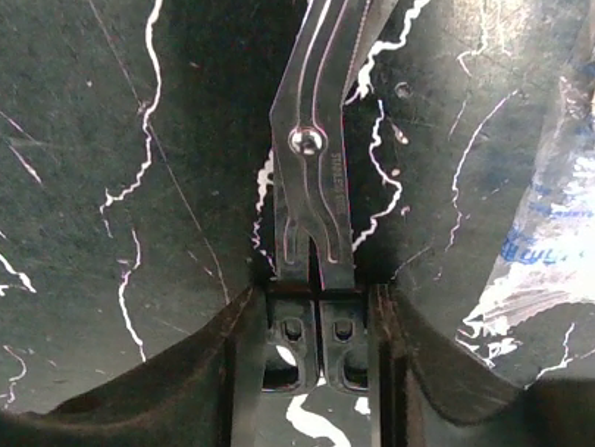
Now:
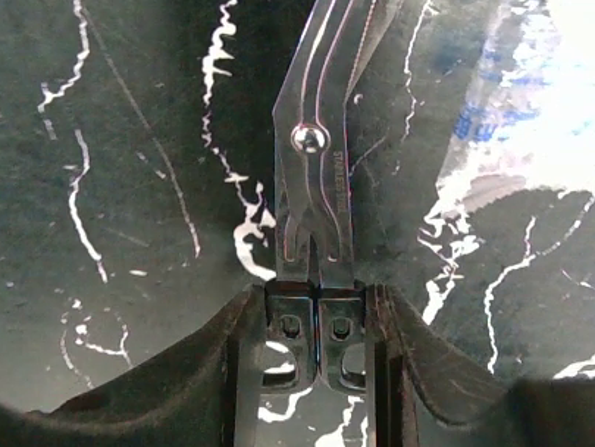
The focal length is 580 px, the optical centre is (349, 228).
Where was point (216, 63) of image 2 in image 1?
[271, 176]
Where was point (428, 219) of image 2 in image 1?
[467, 321]
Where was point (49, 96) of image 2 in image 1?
[110, 199]
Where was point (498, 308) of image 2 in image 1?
hidden
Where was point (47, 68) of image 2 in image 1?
[111, 175]
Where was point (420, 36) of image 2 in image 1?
[470, 158]
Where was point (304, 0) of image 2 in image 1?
[360, 124]
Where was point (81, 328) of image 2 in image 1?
hidden
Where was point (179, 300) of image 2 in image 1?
hidden
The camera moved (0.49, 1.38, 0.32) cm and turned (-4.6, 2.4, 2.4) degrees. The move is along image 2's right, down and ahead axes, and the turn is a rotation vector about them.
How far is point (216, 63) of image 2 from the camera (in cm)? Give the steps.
Same point in image 1: (271, 176)
Lens distortion: small
Without the rotation = (271, 176) rotated by (4.6, -2.4, -2.4) degrees = (242, 132)
Parallax in y = 132 - 63 = 69 px
Pixels from centre = 132 - 228 = -96 px
Depth = (focal length * move down - pixels from centre * move ahead) / parallax = (580 * 1.38 - (-96) * 0.32) / 69 = (800.4 - (-30.72)) / 69 = 831.12 / 69 = 12.0 cm
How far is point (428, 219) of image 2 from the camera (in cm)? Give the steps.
Same point in image 1: (467, 321)
Lens distortion: small
Without the rotation = (467, 321) rotated by (4.6, -2.4, -2.4) degrees = (444, 269)
Parallax in y = 269 - 219 = 50 px
Pixels from centre = 269 - 228 = 41 px
Depth = (focal length * move down - pixels from centre * move ahead) / parallax = (580 * 1.38 - 41 * 0.32) / 50 = (800.4 - 13.12) / 50 = 787.28 / 50 = 15.7 cm
